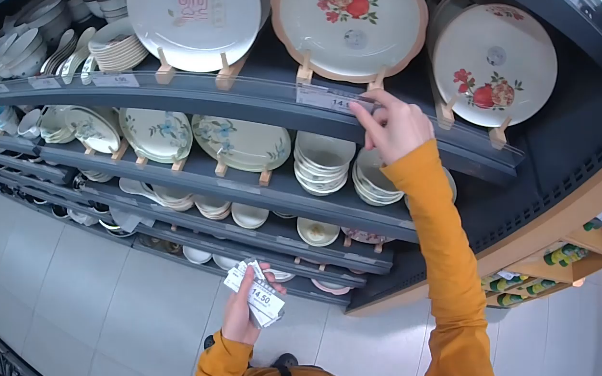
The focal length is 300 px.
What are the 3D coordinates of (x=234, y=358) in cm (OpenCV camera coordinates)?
(-8.9, 24.7, 36.6)

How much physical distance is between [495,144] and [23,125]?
1263mm

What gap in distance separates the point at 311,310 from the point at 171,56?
53.94 inches

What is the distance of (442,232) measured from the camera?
0.312 m

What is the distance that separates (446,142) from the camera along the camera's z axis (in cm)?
39.6

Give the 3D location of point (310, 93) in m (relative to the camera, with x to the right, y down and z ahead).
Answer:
(0.015, -0.123, 0.370)

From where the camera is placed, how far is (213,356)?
1.201 ft

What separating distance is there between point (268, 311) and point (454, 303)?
0.870 ft

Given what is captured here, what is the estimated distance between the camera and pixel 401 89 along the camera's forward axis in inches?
18.56

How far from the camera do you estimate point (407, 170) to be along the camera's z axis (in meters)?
0.317

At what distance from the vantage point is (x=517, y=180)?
382 mm

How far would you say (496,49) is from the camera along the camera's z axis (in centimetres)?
32.1

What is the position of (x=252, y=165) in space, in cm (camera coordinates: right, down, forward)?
(-10.9, -5.2, 65.6)

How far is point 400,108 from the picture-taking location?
1.022 feet

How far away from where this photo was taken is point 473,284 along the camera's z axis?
0.318 m
